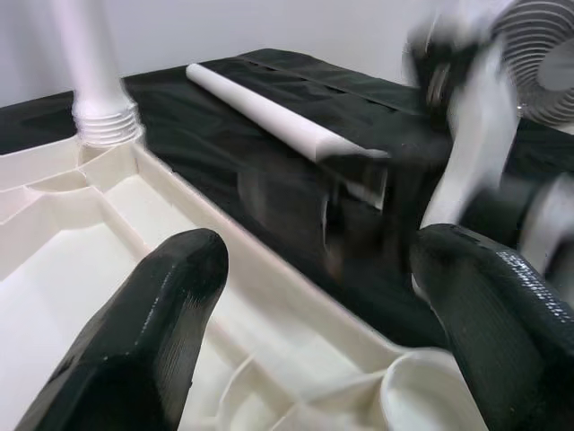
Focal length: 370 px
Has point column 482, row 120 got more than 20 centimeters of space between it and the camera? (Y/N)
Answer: N.
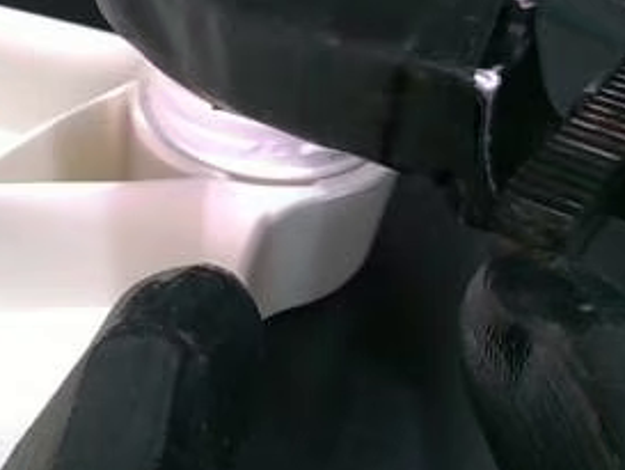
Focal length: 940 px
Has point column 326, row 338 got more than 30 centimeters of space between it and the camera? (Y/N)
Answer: N.
